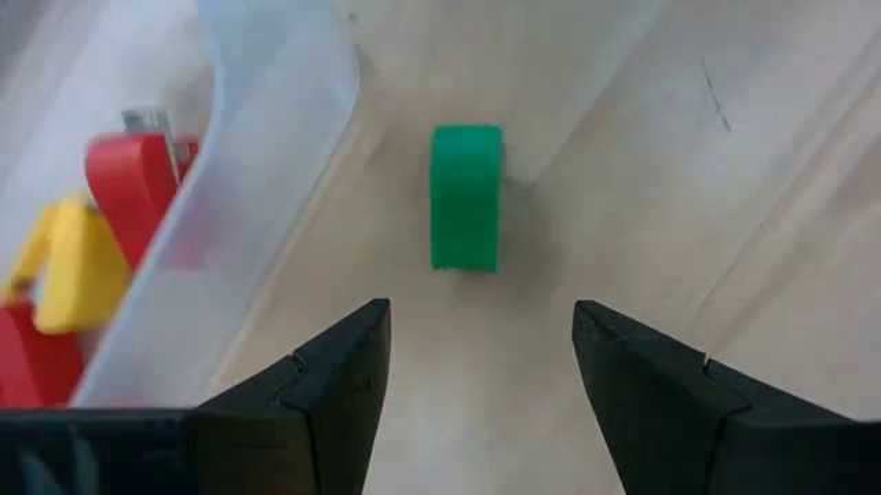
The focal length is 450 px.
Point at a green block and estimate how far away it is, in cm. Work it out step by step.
Pixel: (465, 145)
Endpoints: (461, 268), (468, 125)
Apparent size = √((468 − 461)² + (268 − 125)²) = 143 px
True size ≈ 3.7 cm
Distance from the camera = focal length × true size ÷ apparent size = 450 × 3.7 ÷ 143 = 11.6 cm
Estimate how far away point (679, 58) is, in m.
0.120
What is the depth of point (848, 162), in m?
0.116
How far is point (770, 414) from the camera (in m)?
0.057
